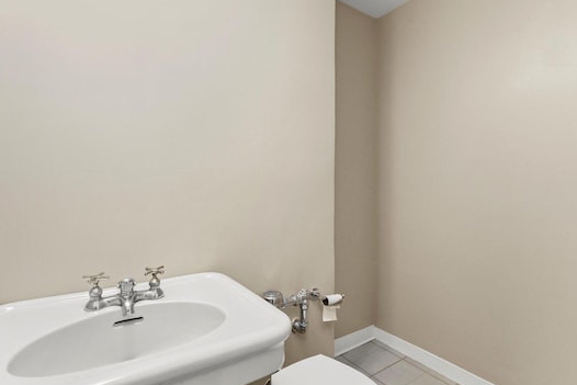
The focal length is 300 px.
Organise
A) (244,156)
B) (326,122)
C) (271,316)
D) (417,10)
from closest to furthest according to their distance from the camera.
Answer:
1. (271,316)
2. (244,156)
3. (326,122)
4. (417,10)

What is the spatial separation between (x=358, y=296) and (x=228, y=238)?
130 cm

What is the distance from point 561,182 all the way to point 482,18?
0.99 m

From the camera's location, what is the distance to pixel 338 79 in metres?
2.03

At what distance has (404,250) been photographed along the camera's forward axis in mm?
2114

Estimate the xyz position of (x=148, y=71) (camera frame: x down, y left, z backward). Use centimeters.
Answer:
(-45, 52, -108)

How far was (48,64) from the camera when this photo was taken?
0.92 metres

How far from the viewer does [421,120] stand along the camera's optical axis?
1.98 meters

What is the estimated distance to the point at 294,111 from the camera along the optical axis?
4.84ft

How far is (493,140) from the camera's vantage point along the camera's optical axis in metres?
1.65

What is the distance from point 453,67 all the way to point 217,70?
1440 mm

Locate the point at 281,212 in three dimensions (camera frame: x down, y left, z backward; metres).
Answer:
(0.09, 0.04, -1.45)

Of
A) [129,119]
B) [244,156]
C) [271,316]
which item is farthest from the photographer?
[244,156]

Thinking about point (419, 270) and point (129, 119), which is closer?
point (129, 119)

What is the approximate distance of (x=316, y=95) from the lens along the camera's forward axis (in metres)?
1.56

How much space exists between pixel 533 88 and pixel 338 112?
103cm

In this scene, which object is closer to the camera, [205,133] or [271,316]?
[271,316]

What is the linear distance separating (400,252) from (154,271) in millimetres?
1687

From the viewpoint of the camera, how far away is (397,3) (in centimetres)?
207

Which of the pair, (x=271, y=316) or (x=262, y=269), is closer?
(x=271, y=316)

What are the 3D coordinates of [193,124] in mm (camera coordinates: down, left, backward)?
(-275, 382, -1185)

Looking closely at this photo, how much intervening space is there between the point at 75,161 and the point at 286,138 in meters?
0.86

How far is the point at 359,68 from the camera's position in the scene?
214 centimetres
